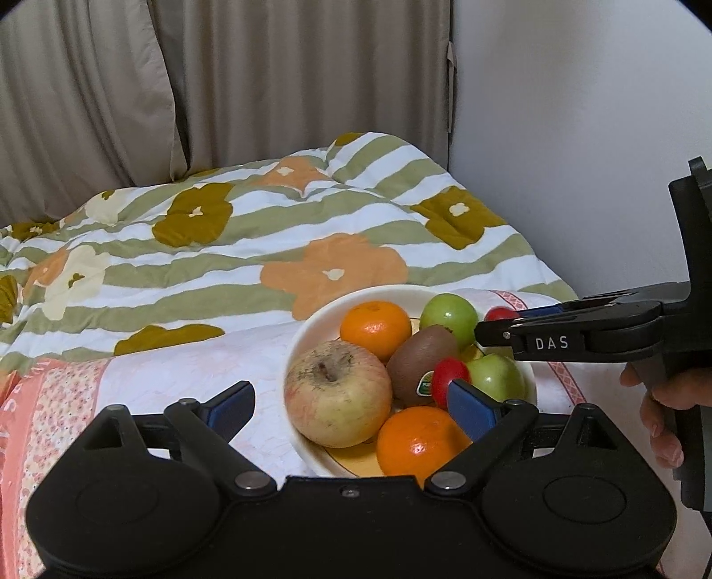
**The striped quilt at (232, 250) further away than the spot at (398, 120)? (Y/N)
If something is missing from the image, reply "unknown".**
N

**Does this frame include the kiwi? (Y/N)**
Y

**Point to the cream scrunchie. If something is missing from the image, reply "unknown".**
unknown

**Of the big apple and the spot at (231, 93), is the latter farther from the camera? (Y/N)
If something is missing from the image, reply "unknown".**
Y

